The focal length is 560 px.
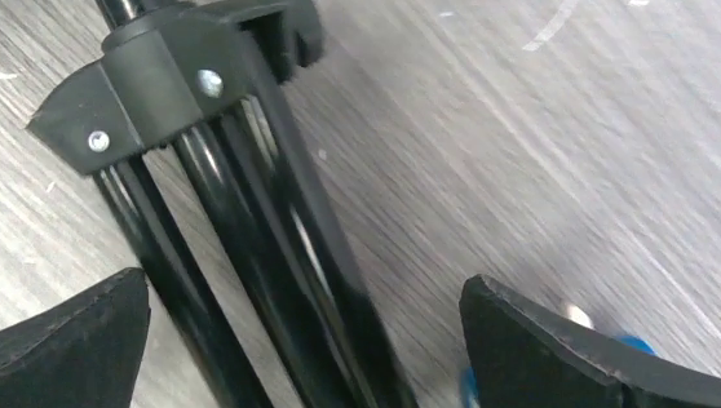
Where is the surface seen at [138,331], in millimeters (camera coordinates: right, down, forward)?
(-56, 32, 135)

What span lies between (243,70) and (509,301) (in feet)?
0.254

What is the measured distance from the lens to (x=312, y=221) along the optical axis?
0.135 m

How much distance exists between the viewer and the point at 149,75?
0.121 metres

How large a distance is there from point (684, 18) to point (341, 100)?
0.127m

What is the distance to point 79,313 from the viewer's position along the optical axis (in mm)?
104

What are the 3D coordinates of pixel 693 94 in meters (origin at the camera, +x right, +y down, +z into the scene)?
(0.119, -0.039, 0.211)

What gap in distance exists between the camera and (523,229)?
20.2cm

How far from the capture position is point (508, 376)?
115 mm

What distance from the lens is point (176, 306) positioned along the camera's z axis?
13.9 centimetres

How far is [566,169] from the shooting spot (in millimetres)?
203

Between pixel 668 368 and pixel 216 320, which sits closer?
pixel 668 368

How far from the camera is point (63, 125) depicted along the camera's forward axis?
0.405ft

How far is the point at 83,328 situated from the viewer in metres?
0.102

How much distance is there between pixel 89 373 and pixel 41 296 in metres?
0.083

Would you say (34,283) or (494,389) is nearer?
(494,389)

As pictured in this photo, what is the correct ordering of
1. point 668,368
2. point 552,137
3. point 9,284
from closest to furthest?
point 668,368, point 9,284, point 552,137

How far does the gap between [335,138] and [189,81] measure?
7.1 centimetres

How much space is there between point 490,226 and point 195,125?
0.374 feet

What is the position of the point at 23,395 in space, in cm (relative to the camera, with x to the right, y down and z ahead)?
(-5.2, 2.9, 8.0)

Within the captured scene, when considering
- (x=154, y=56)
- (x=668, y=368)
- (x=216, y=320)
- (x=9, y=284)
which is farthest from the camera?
(x=9, y=284)

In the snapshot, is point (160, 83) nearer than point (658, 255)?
Yes

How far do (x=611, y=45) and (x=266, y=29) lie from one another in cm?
12.8
